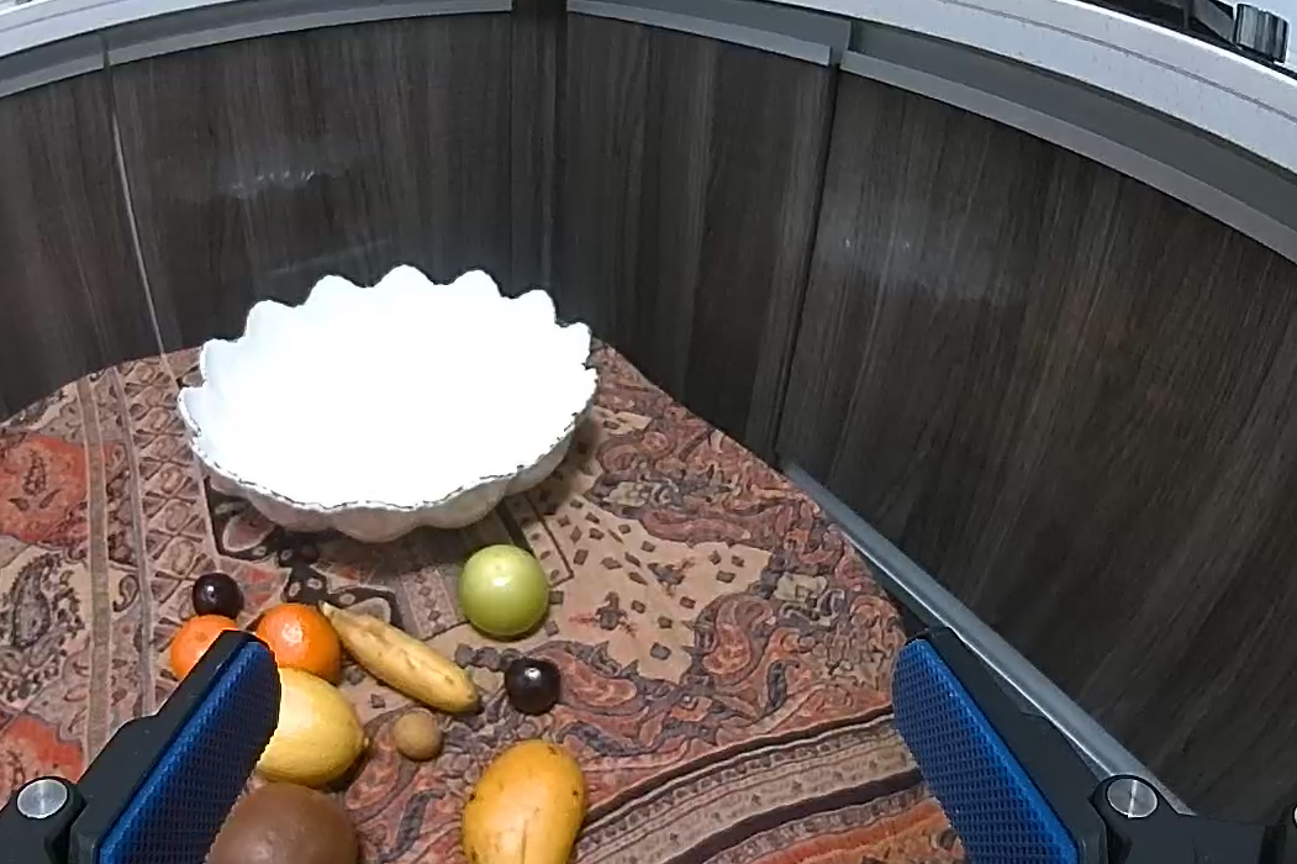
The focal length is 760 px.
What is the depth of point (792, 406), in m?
0.577
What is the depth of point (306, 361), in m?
0.564
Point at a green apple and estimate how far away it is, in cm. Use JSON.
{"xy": [504, 589], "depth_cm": 38.2}
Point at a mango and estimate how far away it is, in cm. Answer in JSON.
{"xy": [523, 818], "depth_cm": 27.8}
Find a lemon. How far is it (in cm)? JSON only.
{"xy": [310, 728], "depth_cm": 29.3}
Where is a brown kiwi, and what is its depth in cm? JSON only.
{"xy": [283, 853], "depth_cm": 24.3}
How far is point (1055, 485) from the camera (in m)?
0.386
